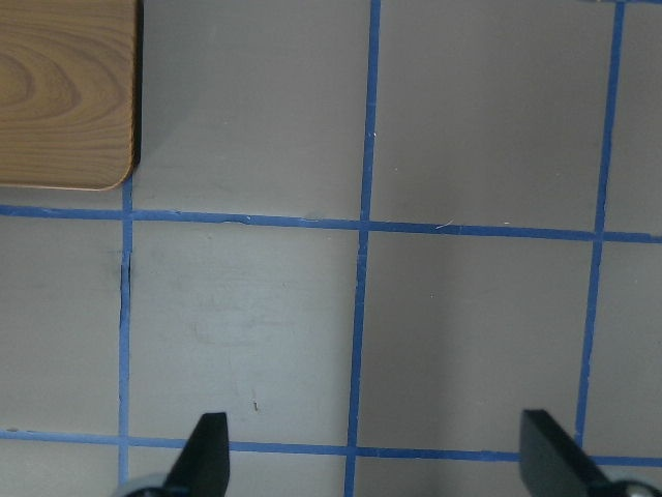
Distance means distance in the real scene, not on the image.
The distance separating the spot at pixel (402, 224) and the spot at pixel (441, 96) is roughly 0.133 m.
The z-distance from the camera to the spot at pixel (402, 224) is 0.489 m.
From the viewpoint of this photo, the spot at pixel (505, 343) is 0.499 m away.
Taking depth into account, the spot at pixel (348, 152) and the spot at pixel (65, 266) are 0.311 m apart.
The estimated depth of the spot at pixel (348, 152) from the camera is 0.483 m.
The 3D distance between the spot at pixel (505, 343) and the spot at pixel (456, 403) comes to 0.081 m.
